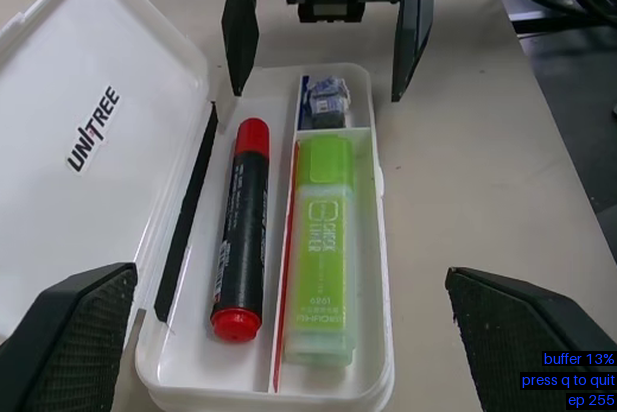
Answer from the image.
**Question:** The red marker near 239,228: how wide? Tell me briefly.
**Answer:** The width of the red marker near 239,228 is 0.017 meters.

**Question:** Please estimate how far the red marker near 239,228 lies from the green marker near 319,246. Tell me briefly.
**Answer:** Straight-line distance, the red marker near 239,228 to the green marker near 319,246: 0.034 meters.

